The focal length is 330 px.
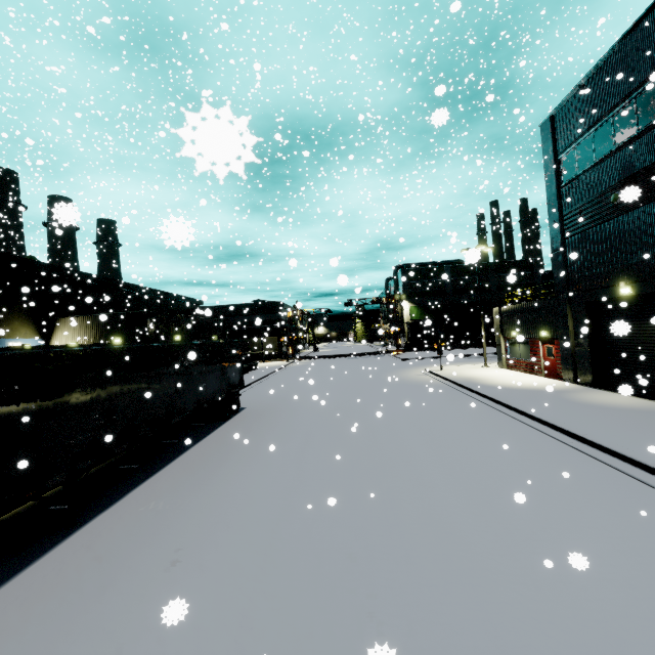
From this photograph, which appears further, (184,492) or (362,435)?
(362,435)

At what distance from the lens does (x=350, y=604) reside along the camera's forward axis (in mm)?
4641

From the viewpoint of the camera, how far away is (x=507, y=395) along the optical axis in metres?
16.1

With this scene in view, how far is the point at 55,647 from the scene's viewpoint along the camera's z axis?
430cm

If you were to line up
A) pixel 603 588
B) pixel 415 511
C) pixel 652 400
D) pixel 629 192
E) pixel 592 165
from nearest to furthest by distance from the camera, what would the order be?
1. pixel 629 192
2. pixel 603 588
3. pixel 415 511
4. pixel 652 400
5. pixel 592 165

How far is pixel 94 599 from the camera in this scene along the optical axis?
5.08m

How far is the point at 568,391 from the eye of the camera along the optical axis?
16078mm

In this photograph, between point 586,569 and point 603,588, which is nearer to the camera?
point 603,588

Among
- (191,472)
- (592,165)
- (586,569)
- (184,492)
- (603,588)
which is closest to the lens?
(603,588)

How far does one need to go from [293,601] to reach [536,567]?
3774 mm

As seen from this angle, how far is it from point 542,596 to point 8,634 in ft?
24.4

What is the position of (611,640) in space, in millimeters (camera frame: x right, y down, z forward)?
(3348, 3686, 3861)

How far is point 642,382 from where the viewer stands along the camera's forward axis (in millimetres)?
7188

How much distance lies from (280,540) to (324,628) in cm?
212

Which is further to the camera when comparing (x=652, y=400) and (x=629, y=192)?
(x=652, y=400)

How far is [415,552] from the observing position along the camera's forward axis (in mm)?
5641

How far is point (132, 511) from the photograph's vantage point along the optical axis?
779 cm

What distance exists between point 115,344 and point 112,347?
181 millimetres

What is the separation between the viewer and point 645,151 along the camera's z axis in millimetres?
13008

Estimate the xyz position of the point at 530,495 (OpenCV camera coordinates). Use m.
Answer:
(4.46, 3.69, 7.19)

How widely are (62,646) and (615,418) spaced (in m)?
15.3

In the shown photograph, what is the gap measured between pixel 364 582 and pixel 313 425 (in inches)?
367

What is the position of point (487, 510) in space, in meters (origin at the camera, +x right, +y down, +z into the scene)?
(3.30, 3.77, 6.75)
